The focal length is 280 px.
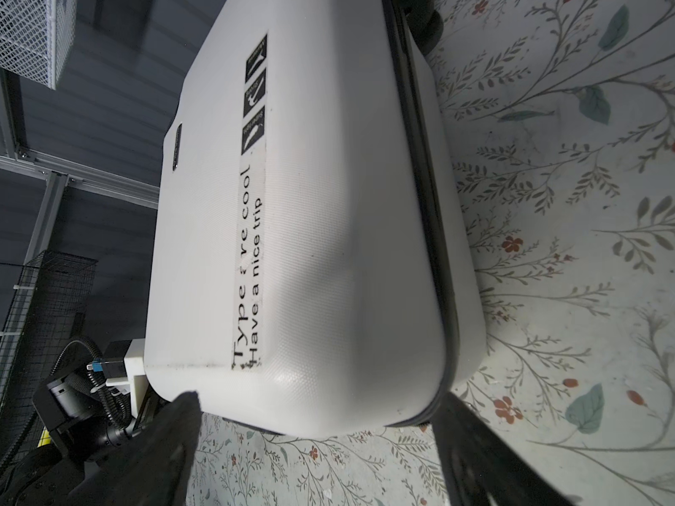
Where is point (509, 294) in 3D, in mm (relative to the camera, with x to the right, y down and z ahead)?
(144, 33, 252)

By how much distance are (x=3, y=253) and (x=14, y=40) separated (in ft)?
1.686

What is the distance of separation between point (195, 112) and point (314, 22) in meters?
0.165

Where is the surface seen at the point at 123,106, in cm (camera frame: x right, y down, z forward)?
(-42.8, -27.5, 53.2)

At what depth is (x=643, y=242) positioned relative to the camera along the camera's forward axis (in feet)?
0.664

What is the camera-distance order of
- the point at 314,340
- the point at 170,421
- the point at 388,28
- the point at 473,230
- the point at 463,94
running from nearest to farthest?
1. the point at 170,421
2. the point at 314,340
3. the point at 388,28
4. the point at 473,230
5. the point at 463,94

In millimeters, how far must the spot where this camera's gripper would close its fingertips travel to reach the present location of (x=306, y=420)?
39

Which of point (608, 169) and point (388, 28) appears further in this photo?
point (608, 169)

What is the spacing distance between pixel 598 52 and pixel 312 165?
26.1cm

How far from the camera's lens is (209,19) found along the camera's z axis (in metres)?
0.408

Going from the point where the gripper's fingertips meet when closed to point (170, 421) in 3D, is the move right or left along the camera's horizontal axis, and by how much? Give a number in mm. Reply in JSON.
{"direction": "left", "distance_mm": 39}

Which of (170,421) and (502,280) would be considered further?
(502,280)

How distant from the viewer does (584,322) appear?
21.7 centimetres

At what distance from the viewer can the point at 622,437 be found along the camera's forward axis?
196 mm

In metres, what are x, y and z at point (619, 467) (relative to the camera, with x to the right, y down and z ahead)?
(0.176, 0.126, 0.195)

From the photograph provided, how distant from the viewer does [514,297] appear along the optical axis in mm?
250

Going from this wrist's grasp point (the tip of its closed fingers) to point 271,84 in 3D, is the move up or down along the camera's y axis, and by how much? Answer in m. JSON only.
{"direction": "up", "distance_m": 0.140}

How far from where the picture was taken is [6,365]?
52.4cm

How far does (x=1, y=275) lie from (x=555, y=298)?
93.4 centimetres

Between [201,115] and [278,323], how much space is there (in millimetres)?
212

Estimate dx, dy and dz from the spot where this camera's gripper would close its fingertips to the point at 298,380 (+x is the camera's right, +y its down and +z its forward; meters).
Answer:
(-0.010, 0.004, 0.030)

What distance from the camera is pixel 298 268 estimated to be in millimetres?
132

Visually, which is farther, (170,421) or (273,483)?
(273,483)

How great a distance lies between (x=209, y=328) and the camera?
17.3 cm

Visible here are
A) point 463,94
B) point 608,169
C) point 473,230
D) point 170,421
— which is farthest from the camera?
point 463,94

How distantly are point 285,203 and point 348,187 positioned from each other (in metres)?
0.032

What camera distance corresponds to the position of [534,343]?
0.235 m
